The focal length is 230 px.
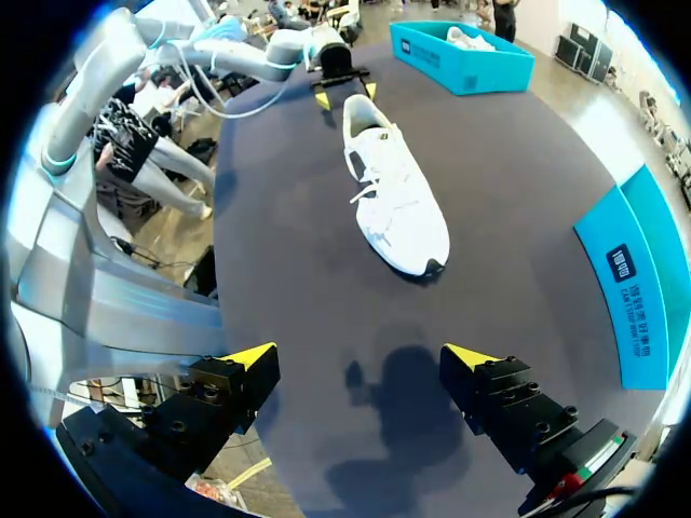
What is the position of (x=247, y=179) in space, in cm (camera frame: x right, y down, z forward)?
(-24.9, -18.9, 43.2)

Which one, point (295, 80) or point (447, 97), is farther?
point (295, 80)

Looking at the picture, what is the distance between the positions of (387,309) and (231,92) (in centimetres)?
353.6

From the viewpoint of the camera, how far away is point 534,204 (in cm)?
30.2

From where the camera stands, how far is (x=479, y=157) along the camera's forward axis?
0.348 m

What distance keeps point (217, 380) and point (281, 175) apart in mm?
429

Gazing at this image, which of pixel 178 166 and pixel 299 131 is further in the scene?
pixel 178 166

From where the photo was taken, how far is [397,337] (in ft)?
0.936

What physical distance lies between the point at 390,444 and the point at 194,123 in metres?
4.561

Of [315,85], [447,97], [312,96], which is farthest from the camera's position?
[312,96]

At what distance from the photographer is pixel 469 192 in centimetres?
33.0

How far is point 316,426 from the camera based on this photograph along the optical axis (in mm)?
261

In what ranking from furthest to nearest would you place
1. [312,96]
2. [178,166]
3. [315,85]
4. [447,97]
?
[178,166], [312,96], [447,97], [315,85]

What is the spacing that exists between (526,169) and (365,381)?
1.521 feet

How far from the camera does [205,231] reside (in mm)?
1459

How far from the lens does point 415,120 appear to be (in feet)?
1.321

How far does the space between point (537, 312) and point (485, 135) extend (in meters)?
0.356

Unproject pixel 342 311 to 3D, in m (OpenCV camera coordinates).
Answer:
(-0.025, 0.063, 0.308)

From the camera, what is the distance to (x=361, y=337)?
294 millimetres

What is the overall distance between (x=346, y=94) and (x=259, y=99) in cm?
34.9

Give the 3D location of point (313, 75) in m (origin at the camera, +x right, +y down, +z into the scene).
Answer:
(-0.163, -0.658, 0.566)

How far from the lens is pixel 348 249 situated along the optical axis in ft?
1.102

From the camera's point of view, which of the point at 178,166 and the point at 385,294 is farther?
the point at 178,166
